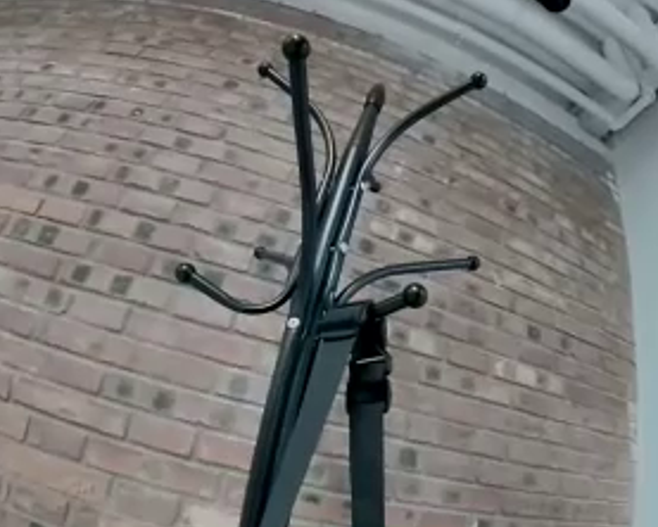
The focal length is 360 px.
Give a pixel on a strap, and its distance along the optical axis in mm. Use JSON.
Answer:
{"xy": [364, 440], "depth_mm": 273}

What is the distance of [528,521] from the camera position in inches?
21.24

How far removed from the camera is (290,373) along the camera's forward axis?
31.5 cm

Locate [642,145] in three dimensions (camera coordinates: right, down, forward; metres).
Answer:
(1.175, -0.548, 1.113)

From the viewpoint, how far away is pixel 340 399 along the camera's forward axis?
613 mm

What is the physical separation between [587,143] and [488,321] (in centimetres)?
106.7

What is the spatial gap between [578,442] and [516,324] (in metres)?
0.338

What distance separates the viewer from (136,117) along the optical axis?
848mm

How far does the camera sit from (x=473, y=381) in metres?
0.678

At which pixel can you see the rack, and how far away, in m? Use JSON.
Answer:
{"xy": [321, 305], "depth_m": 0.350}

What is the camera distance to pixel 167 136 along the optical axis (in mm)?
833

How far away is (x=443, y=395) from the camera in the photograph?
2.137ft

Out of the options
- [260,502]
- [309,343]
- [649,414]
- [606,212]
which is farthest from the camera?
[606,212]

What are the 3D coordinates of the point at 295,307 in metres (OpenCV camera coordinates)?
(-0.032, 0.041, 0.350)

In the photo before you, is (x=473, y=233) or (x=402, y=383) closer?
(x=402, y=383)

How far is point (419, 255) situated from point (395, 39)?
0.900 meters

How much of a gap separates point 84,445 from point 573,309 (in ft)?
3.745

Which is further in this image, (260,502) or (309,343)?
(309,343)

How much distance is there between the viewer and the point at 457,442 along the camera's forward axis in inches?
23.89
